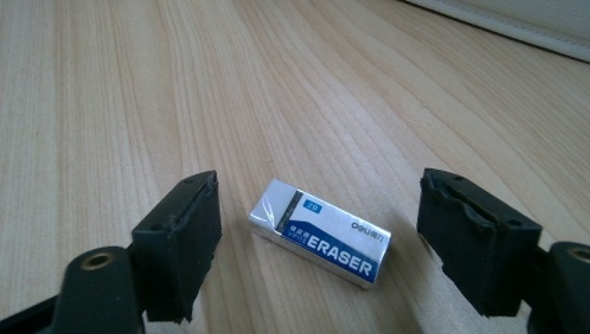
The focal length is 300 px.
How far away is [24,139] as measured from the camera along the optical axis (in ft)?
0.397

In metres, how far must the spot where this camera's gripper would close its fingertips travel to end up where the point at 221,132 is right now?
0.046

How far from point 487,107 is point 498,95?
11 millimetres

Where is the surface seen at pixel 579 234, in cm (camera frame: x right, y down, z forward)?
(10.2, 2.4, 10.7)

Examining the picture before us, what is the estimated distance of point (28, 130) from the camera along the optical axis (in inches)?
4.86

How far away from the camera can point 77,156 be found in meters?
0.118

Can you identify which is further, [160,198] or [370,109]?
[370,109]

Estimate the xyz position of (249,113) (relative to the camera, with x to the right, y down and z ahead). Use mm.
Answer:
(-19, -23, 131)

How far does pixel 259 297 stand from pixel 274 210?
0.089 feet

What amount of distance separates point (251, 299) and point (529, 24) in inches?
7.30

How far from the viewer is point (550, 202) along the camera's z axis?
0.113m

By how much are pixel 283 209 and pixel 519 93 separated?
12.8 centimetres

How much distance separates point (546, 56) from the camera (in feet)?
0.508

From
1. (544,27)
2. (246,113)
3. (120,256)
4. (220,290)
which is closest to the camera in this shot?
(120,256)

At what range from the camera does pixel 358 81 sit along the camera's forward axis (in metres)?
0.142

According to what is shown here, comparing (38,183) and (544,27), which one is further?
(544,27)

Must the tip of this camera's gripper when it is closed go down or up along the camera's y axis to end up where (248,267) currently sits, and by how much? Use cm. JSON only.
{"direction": "down", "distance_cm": 2.6}

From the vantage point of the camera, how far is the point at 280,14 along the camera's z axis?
0.546 ft

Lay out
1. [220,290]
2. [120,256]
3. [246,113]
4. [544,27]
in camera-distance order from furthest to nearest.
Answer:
1. [544,27]
2. [246,113]
3. [220,290]
4. [120,256]

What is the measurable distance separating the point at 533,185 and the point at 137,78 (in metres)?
0.174

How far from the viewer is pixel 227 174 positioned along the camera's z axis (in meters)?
0.116

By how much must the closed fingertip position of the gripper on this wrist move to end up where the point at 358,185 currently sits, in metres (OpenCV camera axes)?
(0.015, 0.001, 0.002)

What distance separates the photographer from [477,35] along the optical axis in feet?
0.532

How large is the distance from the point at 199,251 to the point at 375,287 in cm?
5.7

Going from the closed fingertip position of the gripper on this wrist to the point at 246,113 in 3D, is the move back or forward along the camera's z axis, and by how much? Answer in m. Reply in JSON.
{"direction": "forward", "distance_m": 0.018}

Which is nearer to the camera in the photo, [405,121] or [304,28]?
[405,121]

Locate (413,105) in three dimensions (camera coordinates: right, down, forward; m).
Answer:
(0.054, -0.028, 0.136)
